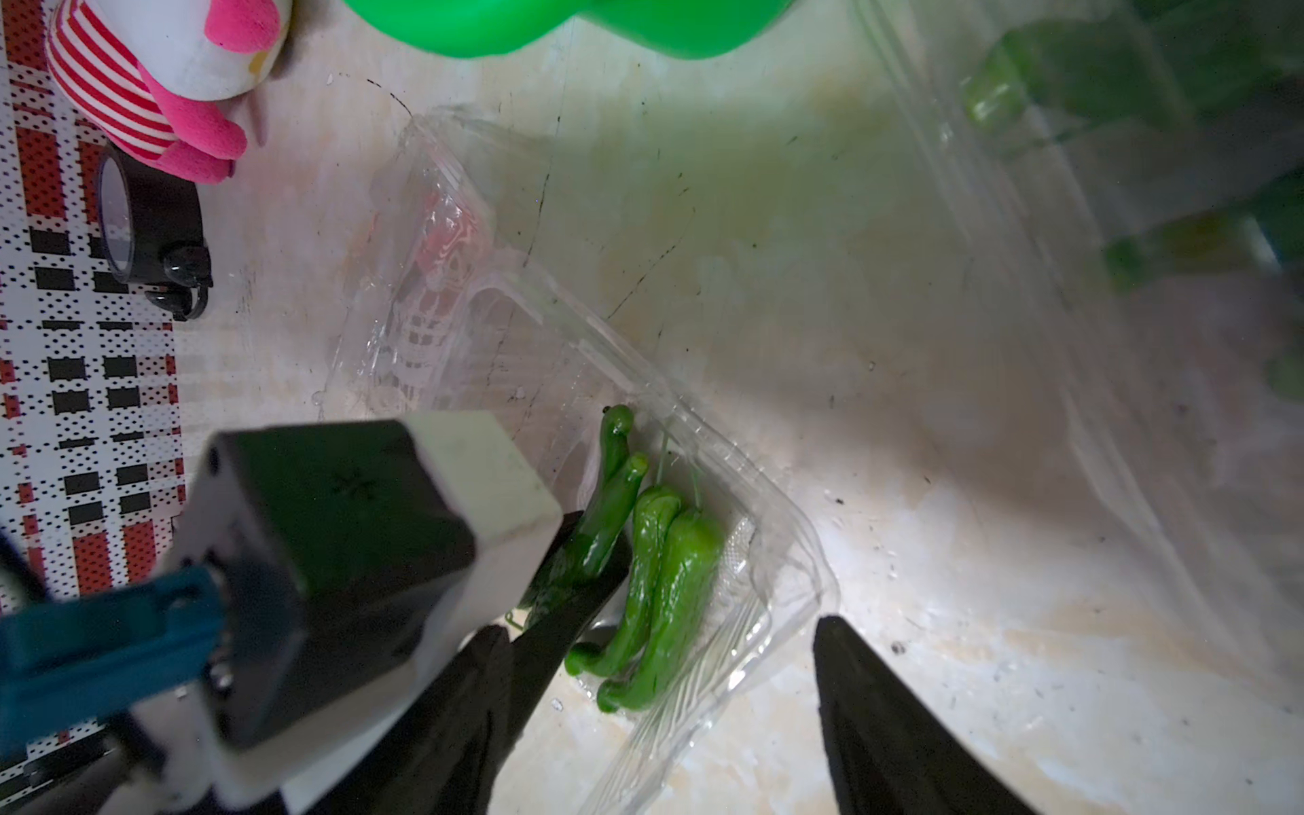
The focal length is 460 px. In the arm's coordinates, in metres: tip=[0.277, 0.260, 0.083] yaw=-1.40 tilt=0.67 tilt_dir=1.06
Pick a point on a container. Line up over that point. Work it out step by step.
Container: at (468, 332)
Spot straight below the gripper: (769, 545)
Error right in the picture ~ -0.154 m
Error up in the picture ~ 0.074 m
Picture right, in the arm's axes = (cos(yaw), sin(yaw)) = (cos(-1.40), sin(-1.40)) = (0.170, -0.985)
Picture up, in the arm's axes = (-sin(yaw), cos(yaw)) = (0.985, 0.170)
Move = error right * picture right + error up * picture up = -0.154 * (0.170, -0.985) + 0.074 * (0.985, 0.170) = (0.047, 0.164) m
Goal = tip + move = (0.277, 0.260) + (0.047, 0.164) = (0.324, 0.424) m
Length of the move = sqrt(0.047**2 + 0.164**2) = 0.171 m
Lined up to begin with (within 0.02 m)? 0.171 >= 0.02, so no
